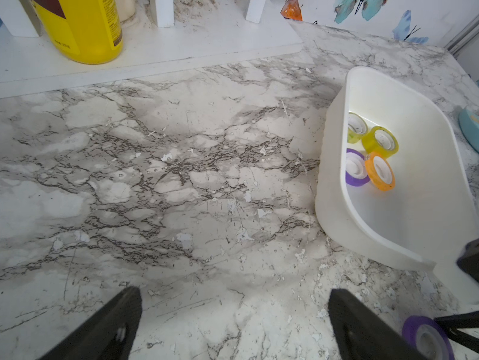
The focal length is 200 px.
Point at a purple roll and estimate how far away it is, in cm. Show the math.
Location: (356, 173)
Edges: (357, 151), (357, 186)
Apparent size = 186 - 151 = 35 px
True size ≈ 4.9 cm
Distance = focal length · true size / apparent size = 200 · 4.9 / 35 = 28.0 cm
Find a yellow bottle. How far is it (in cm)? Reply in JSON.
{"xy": [80, 24], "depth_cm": 19.1}
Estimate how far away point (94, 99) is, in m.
0.229
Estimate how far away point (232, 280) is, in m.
0.191
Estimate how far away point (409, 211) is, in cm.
26.4
